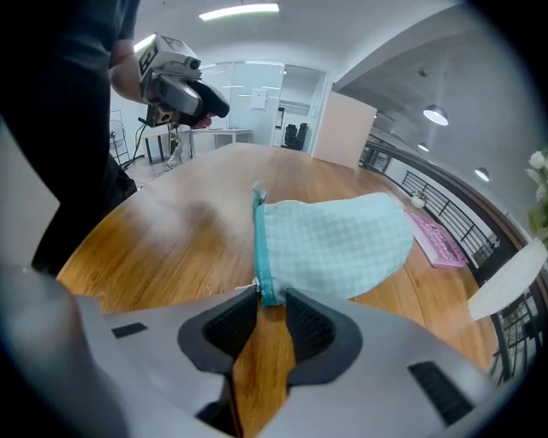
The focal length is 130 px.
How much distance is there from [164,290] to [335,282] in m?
0.171

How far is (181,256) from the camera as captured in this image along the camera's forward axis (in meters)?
0.127

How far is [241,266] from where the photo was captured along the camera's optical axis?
0.428 ft

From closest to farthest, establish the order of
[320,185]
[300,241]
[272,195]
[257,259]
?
[257,259]
[300,241]
[272,195]
[320,185]

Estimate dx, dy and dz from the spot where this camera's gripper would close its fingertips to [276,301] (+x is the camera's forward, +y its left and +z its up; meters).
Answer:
(0.002, -0.011, -0.018)

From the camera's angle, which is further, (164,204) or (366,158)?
(366,158)

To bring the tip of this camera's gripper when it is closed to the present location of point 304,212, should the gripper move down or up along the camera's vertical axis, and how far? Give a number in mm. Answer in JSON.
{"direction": "up", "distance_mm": 69}

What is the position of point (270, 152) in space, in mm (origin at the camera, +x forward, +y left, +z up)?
(553, 13, 331)

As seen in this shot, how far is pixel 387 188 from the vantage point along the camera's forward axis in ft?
1.499

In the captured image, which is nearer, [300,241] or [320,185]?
[300,241]

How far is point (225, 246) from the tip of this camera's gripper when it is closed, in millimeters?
68

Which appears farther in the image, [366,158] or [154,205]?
[366,158]

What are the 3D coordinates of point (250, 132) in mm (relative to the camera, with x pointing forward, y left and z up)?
(2839, 565, 2326)

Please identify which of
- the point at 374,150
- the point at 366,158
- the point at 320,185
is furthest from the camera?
the point at 366,158

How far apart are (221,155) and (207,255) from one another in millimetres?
459

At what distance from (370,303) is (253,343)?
128mm

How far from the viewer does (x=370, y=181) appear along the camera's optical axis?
46.8 cm

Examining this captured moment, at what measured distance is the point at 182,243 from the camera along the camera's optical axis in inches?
5.53

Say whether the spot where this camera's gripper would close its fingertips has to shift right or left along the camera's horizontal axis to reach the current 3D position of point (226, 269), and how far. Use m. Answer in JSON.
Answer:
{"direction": "left", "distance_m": 0.041}

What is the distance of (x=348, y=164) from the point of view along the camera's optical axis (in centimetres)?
57.6

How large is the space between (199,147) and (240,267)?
4068 mm

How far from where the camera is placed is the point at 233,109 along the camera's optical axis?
2482 mm

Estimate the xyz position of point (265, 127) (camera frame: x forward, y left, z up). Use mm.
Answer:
(2757, 173, 2378)

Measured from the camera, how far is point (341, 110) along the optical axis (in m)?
0.427

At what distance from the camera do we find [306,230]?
16.1cm

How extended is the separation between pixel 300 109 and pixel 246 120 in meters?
2.654
